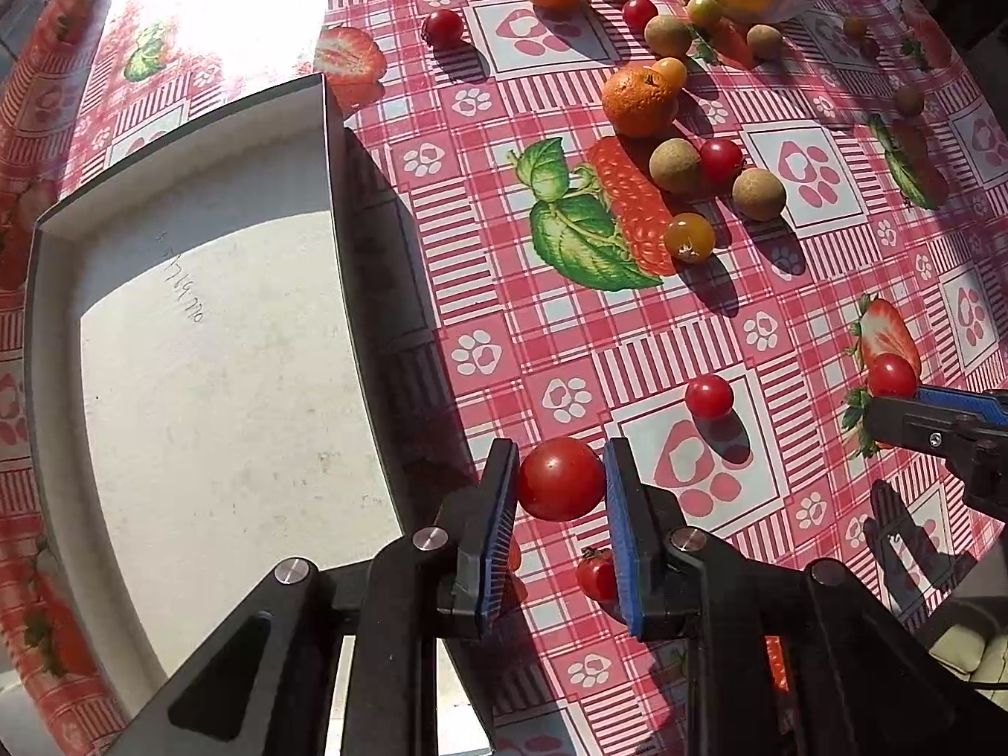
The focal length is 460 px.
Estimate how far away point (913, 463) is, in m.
0.206
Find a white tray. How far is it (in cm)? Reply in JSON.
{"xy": [203, 424], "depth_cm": 15.3}
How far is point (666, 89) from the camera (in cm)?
18.8
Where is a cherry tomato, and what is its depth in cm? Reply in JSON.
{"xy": [562, 478], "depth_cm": 10.9}
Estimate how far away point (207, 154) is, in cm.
16.3
